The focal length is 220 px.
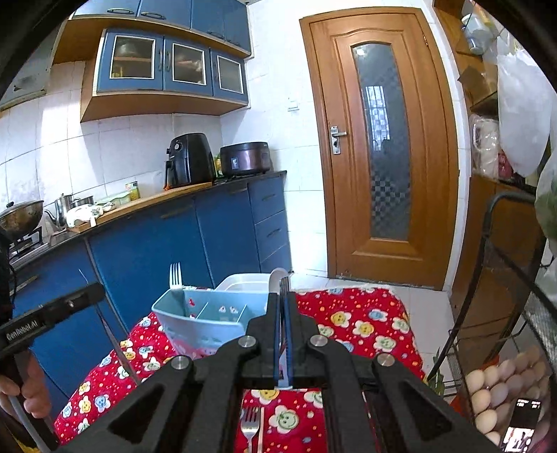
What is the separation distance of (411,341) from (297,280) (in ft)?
4.337

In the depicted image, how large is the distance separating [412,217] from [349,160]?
524 millimetres

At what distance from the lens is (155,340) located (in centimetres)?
35.4

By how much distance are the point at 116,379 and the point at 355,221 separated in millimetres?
1401

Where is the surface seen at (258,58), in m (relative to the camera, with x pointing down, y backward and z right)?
(-1.253, -1.259, -0.145)

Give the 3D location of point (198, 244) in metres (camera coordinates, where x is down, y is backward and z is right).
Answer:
(0.072, -0.879, -0.339)

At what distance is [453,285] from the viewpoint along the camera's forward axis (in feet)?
3.258

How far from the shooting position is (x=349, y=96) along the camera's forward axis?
1.106m

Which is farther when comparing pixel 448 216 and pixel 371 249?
pixel 371 249

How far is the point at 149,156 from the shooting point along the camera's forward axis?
1095 millimetres

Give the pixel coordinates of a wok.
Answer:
(20, 215)

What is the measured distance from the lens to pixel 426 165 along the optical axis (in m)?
1.017

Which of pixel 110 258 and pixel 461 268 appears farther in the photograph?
pixel 461 268

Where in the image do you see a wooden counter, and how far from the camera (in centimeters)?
(137, 205), 60.3 centimeters

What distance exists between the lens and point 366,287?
0.450m

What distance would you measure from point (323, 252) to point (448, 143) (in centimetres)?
113.6

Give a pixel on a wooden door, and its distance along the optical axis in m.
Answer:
[382,146], 1.123 m

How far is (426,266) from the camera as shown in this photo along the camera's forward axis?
45.72 inches

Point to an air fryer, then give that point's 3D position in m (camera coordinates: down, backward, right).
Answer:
[189,160], at (-0.333, -0.988, -0.443)

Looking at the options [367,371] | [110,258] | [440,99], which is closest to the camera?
[367,371]

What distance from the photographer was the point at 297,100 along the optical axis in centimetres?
126.6
